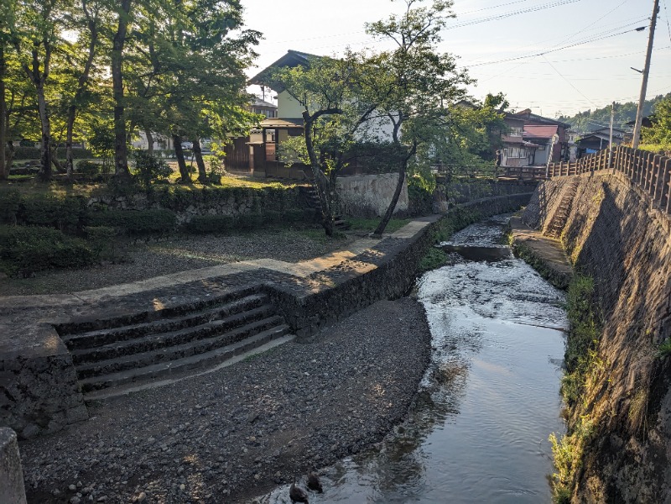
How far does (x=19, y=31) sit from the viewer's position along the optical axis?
52.4 feet

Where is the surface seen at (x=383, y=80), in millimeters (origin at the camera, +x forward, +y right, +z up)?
(20328, 2137, 7600)

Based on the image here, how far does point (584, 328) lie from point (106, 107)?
20256 millimetres

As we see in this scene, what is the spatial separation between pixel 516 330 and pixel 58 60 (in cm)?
2124

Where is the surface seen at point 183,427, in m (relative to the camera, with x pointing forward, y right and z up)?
(8.38, -2.78, -3.21)

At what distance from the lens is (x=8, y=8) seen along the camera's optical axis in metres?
14.1

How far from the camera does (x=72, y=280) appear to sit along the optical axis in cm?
1294

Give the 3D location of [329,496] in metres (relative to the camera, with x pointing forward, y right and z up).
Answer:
(7.51, -0.10, -3.99)

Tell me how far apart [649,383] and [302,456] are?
5.63 metres

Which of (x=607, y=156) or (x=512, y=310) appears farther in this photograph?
(x=607, y=156)

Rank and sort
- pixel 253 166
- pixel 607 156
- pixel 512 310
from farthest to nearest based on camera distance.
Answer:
pixel 253 166 → pixel 607 156 → pixel 512 310

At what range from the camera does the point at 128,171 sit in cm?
2009

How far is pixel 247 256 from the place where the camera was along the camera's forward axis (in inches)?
682

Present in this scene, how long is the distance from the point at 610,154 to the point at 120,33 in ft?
79.6

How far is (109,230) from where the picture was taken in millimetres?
15836

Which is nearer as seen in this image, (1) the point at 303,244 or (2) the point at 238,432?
(2) the point at 238,432

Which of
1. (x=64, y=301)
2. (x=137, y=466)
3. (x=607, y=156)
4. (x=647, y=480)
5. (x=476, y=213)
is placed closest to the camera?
(x=647, y=480)

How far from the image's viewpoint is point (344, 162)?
89.9 feet

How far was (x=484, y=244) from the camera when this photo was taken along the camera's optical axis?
29234 millimetres

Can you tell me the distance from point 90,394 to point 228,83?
1542cm

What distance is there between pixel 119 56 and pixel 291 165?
9649mm

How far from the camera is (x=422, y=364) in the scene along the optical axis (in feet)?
40.8
